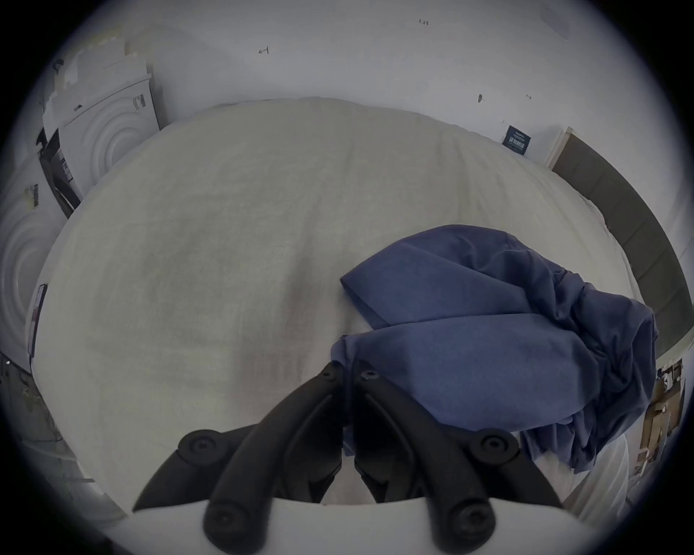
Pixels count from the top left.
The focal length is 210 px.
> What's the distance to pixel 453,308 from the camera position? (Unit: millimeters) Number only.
135
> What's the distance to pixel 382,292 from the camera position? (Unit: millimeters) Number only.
143
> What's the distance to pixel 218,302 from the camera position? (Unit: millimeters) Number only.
133
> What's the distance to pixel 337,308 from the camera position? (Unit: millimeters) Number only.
140
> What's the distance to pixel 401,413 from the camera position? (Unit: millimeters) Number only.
61
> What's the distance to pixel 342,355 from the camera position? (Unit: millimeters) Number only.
114
